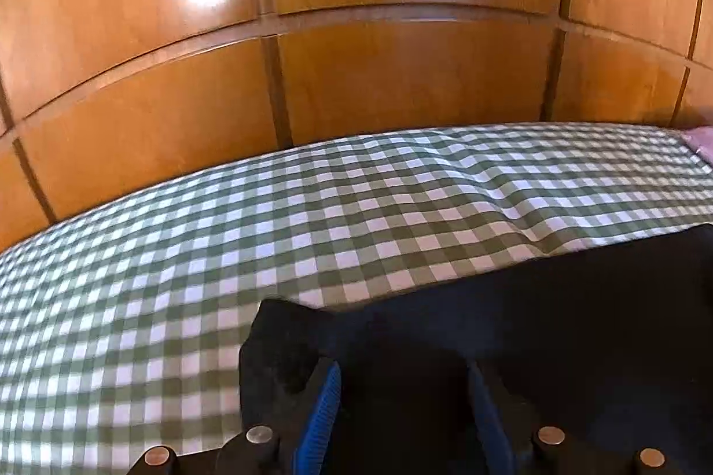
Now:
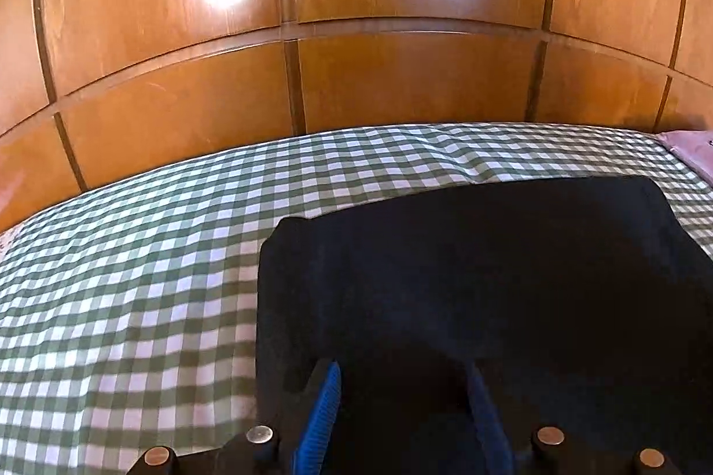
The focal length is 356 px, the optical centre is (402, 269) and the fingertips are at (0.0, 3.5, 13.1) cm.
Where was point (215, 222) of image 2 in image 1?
[190, 254]
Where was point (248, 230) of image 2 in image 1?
[227, 264]
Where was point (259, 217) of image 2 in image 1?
[239, 248]
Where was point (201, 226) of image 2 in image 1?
[176, 259]
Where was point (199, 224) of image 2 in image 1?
[173, 257]
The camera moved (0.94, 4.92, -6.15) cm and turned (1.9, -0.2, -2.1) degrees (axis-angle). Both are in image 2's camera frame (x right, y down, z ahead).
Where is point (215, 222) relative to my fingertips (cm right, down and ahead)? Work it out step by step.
Same point in image 1: (190, 254)
Lens distortion: too large to triangulate
Estimated depth ≈ 30.1 cm
Right of the camera ≈ -17.6 cm
Down from the camera ≈ -4.4 cm
Offset = (right, down, depth) - fingertips = (-17.6, -4.4, 30.1) - (0.0, 3.5, 13.1) = (-17.6, -7.9, 17.0) cm
Would the fingertips close on that exact spot? no
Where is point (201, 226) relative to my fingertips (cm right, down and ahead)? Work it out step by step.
Same point in image 1: (176, 259)
Lens distortion: too large to triangulate
Estimated depth ≈ 29.7 cm
Right of the camera ≈ -19.0 cm
Down from the camera ≈ -4.0 cm
Offset = (right, down, depth) - fingertips = (-19.0, -4.0, 29.7) - (0.0, 3.5, 13.1) = (-19.0, -7.5, 16.6) cm
Would the fingertips close on that exact spot? no
